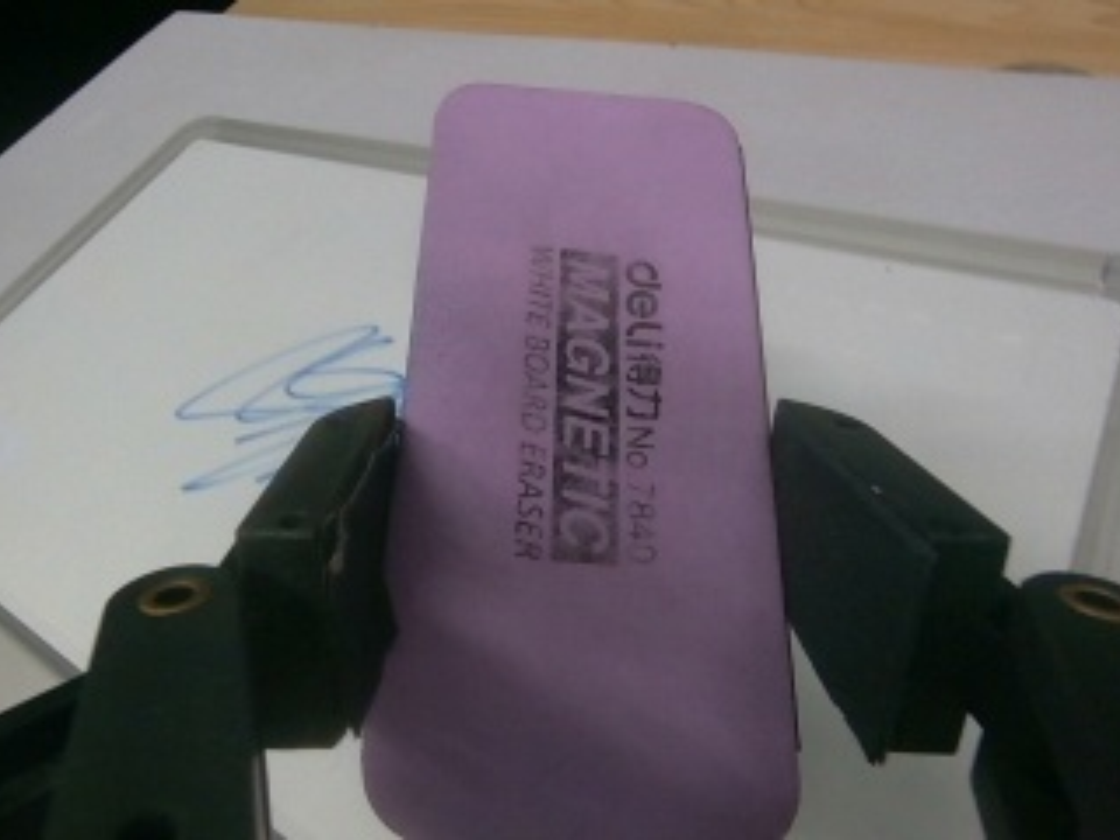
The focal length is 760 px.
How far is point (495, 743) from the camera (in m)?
0.08
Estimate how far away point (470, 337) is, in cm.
9.8
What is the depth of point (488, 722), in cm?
8.3
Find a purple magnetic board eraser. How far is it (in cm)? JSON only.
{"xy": [582, 715], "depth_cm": 8.3}
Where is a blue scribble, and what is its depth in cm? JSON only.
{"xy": [320, 376], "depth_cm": 28.1}
